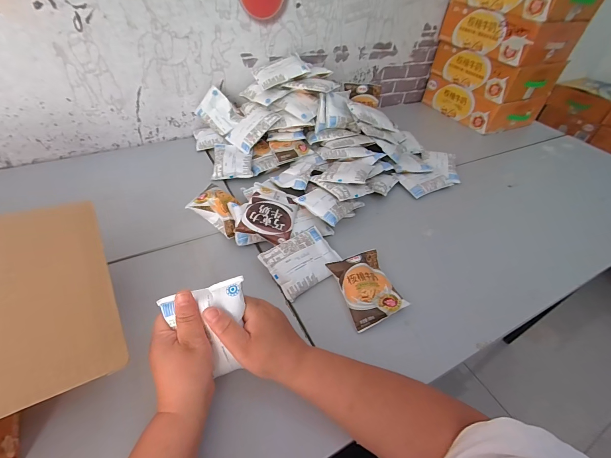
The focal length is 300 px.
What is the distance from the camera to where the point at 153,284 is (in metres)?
0.471

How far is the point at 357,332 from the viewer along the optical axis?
1.507 feet

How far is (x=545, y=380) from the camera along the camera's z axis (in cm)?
129.1

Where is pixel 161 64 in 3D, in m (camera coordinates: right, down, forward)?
(-0.341, -0.390, 0.714)

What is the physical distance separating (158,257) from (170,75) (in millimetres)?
488

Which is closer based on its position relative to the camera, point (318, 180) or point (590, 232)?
point (318, 180)

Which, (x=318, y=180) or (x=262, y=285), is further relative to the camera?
(x=318, y=180)

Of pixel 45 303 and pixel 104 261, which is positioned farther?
pixel 104 261

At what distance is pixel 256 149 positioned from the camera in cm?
76.6

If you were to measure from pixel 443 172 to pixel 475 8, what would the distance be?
0.567 m

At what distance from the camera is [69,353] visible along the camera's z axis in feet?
1.004

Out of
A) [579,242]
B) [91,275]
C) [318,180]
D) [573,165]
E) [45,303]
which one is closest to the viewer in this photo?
[45,303]

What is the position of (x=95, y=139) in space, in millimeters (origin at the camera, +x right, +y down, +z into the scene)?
(-520, -222, 748)

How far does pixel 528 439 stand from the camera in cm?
27.2

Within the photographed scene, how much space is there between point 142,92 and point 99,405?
0.673 m

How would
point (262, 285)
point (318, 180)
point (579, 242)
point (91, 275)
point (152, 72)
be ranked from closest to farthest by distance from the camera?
point (91, 275)
point (262, 285)
point (318, 180)
point (152, 72)
point (579, 242)

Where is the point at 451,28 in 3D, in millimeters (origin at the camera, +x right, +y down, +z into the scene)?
(482, -663, 995)

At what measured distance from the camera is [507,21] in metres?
0.850

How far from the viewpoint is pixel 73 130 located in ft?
2.344

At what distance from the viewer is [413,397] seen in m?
0.338

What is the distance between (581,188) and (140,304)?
4.092 ft

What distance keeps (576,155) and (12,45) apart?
146.3 cm

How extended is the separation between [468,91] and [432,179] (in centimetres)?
49.3
